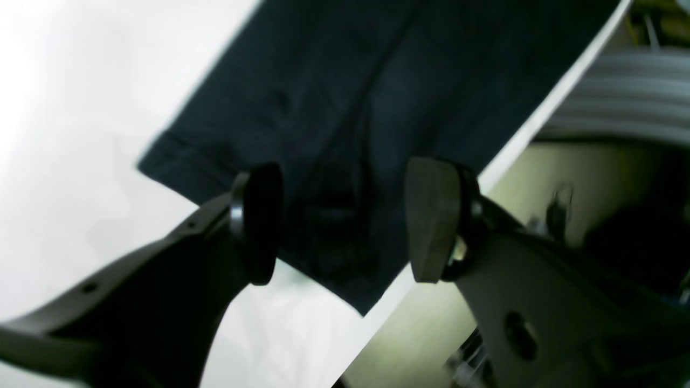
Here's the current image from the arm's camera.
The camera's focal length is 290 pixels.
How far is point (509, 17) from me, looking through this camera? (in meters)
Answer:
0.217
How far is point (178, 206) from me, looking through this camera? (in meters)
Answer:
0.197
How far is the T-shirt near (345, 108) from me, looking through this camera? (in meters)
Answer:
0.203
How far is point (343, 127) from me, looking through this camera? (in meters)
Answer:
0.206
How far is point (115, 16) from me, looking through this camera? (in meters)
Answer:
0.167
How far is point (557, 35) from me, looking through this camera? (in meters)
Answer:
0.229
